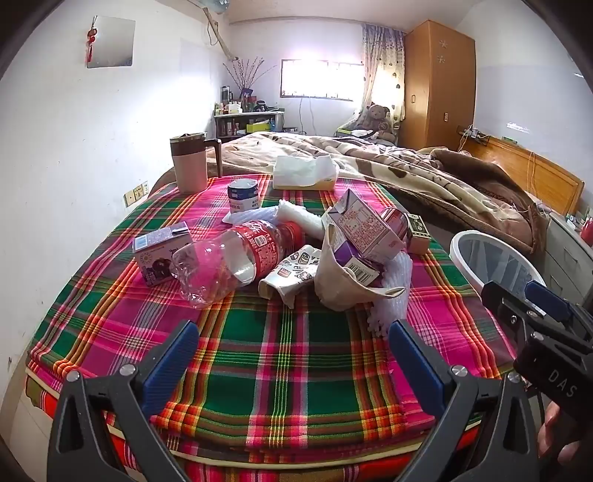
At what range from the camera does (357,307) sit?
218 millimetres

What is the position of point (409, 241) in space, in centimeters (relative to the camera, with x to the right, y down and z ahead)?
(16.7, -2.0, 29.7)

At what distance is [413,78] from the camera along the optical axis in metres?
1.65

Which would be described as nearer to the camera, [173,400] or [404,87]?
[173,400]

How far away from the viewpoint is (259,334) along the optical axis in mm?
192

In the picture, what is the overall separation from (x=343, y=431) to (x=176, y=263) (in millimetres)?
189

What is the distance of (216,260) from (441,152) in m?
1.45

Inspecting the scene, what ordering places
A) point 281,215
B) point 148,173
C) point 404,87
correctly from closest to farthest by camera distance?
point 281,215, point 148,173, point 404,87

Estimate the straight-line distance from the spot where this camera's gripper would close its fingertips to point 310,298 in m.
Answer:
0.10

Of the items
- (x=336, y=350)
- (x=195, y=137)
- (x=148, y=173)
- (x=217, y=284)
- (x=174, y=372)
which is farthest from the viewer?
(x=148, y=173)

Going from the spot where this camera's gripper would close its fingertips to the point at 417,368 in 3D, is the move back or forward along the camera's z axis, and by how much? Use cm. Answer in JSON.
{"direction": "back", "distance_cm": 5.8}

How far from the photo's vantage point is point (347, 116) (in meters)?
2.38

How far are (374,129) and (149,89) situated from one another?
233.3cm

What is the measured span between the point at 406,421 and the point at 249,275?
19.1 centimetres

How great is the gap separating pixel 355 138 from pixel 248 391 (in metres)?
1.85

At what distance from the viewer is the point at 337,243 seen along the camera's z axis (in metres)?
0.23

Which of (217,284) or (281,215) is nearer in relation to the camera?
(217,284)

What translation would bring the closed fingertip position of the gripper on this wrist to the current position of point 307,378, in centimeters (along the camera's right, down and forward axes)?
(1.1, 6.0, 2.7)

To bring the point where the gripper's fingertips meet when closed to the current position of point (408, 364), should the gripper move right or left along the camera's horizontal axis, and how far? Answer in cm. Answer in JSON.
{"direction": "right", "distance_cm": 4.9}

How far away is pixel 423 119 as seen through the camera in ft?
5.48

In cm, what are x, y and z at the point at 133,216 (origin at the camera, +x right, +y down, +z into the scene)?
(-32.5, -8.0, 37.8)

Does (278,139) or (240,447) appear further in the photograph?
(278,139)

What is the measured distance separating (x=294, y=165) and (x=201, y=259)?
1.117 ft

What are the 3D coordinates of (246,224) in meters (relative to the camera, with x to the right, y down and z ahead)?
(-0.049, -0.032, 0.234)

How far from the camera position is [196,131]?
6.050 ft

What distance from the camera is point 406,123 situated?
2.07 m

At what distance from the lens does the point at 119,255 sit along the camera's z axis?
277 millimetres
